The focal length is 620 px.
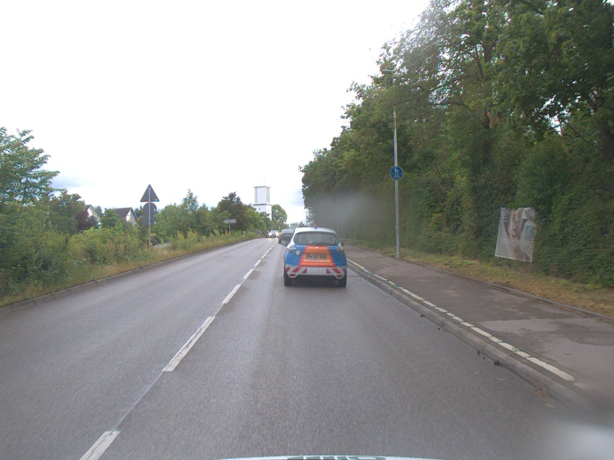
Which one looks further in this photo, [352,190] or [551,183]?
[352,190]

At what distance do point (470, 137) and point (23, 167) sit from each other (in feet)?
49.2

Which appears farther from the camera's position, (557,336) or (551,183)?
(551,183)

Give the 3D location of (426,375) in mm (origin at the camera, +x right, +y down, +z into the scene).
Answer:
(1275, 1487, 6652)

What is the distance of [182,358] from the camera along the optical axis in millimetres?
7375

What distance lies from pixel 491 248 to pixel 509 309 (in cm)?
1009

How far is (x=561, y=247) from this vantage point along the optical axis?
50.6ft

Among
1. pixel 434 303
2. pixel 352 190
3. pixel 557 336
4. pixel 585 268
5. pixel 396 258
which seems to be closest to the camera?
pixel 557 336

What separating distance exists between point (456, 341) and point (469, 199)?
552 inches

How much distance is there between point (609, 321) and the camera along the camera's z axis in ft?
30.8

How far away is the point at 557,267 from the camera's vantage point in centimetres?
1565

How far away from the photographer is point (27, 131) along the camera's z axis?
14.0 meters

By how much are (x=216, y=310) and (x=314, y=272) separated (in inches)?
182

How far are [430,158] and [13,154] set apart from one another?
959 inches

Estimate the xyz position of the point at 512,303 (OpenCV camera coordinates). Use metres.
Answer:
(3.95, 1.35, 11.91)

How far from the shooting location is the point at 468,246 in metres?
23.1

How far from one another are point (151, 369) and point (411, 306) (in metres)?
6.94

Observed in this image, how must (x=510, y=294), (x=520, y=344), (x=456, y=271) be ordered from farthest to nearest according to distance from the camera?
(x=456, y=271) → (x=510, y=294) → (x=520, y=344)

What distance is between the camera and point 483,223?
69.9ft

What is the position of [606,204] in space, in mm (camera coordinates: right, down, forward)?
(6784, -547, 14056)

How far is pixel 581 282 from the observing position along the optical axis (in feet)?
47.4

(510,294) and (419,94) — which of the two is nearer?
(510,294)

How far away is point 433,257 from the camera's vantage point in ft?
86.4
